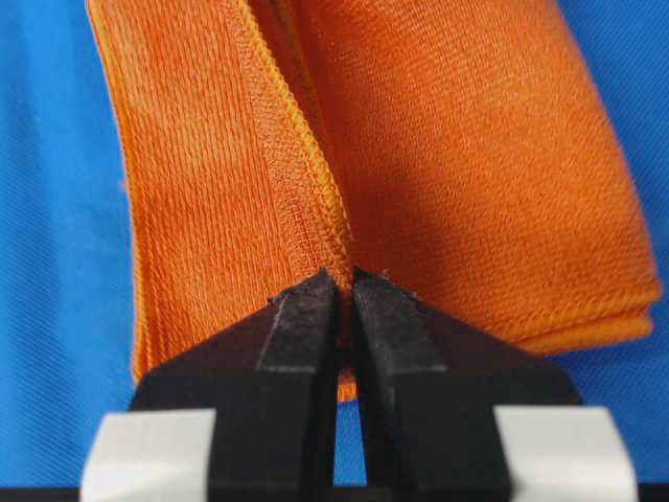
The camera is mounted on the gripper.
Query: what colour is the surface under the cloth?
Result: Blue
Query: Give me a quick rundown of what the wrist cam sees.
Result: An orange cloth with stitched edges is lying on a blue fabric-like surface. Two black gripper fingers with whitish parts near the bottom of the frame come in from below, and their tips meet at a raised fold of the cloth.
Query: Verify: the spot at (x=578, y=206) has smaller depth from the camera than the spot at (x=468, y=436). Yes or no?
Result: no
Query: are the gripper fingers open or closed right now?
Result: Closed, or nearly so
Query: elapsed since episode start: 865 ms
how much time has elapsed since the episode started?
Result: 865 ms have elapsed since the episode started.
